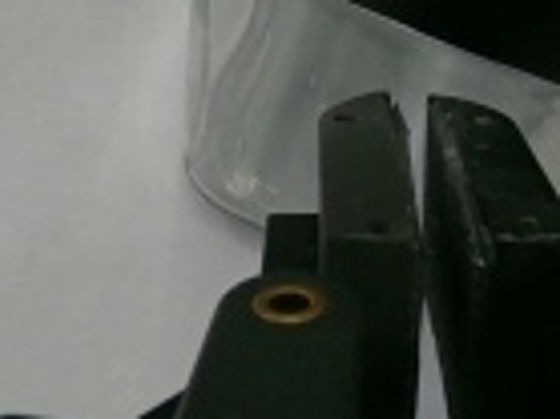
pixel 485,187 or pixel 10,34 in front: Pixel 485,187
measured depth of pixel 541,275: 76 millimetres
nearest to cam (pixel 384,251|pixel 171,102): Pixel 384,251
